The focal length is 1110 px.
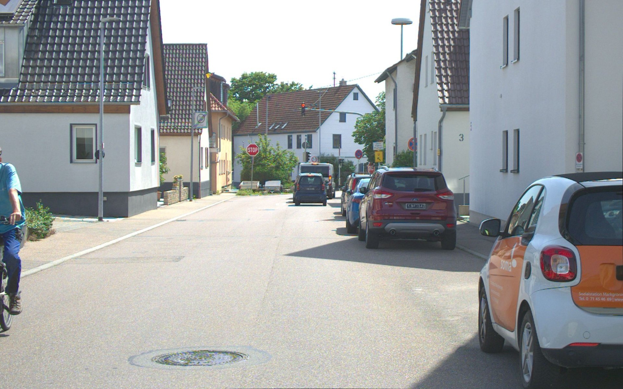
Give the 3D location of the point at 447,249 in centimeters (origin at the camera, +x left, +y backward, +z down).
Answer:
(-285, -2287, 120)

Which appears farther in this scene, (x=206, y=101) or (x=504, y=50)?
(x=206, y=101)

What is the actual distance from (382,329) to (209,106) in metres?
57.4

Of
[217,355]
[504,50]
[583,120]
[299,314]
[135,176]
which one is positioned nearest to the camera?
[217,355]

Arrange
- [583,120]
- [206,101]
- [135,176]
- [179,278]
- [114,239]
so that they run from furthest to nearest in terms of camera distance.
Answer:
1. [206,101]
2. [135,176]
3. [114,239]
4. [583,120]
5. [179,278]

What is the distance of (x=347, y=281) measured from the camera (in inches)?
618

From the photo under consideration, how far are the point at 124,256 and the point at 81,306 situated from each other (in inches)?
309

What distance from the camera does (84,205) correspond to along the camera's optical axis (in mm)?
38200

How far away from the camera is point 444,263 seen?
62.7 ft

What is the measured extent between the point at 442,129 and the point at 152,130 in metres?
10.7

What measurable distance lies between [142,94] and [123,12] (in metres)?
3.99

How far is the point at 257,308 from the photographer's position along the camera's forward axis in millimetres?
12426

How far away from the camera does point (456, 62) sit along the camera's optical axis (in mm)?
38136

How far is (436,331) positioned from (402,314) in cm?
129

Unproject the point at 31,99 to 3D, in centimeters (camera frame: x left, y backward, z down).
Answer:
(944, -3783, -308)

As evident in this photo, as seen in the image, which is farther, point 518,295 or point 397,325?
point 397,325

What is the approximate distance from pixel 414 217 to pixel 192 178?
45.4m

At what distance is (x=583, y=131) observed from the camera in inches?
820

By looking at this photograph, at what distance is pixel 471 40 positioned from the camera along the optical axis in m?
38.7

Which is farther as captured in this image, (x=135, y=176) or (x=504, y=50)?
(x=135, y=176)

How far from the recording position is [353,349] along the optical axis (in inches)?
377

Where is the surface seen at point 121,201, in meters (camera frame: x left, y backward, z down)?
(6.47, -38.22, 0.37)

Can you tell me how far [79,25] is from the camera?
40111mm
